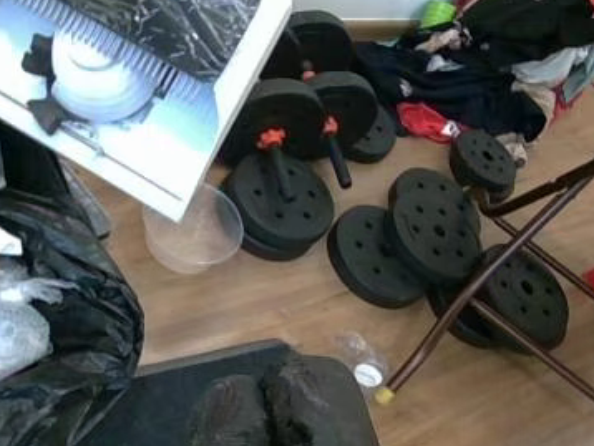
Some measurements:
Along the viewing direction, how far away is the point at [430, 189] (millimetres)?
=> 1396 millimetres
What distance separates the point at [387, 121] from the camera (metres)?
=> 1.501 metres
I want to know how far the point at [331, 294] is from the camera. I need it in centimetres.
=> 119.3 centimetres
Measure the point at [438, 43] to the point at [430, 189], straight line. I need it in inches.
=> 16.8 inches
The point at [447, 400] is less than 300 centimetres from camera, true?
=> yes
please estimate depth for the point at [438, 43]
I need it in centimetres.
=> 163.7 centimetres
